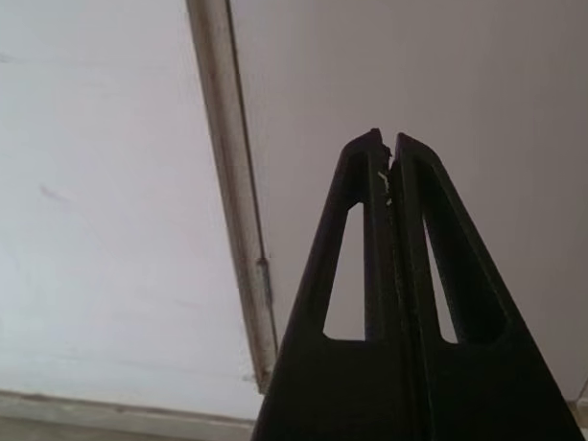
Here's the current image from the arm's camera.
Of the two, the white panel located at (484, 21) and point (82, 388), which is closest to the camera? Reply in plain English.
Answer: The white panel located at (484, 21), by the look of it.
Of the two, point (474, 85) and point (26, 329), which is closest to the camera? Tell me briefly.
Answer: Point (474, 85), by the look of it.
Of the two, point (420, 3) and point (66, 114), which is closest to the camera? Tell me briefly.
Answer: Point (420, 3), by the look of it.
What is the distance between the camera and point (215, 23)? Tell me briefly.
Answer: Somewhere near 641 millimeters.
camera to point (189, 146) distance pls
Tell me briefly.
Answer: Looks like 725 millimeters.
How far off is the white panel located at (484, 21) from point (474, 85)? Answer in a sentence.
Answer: My estimate is 73 millimeters.
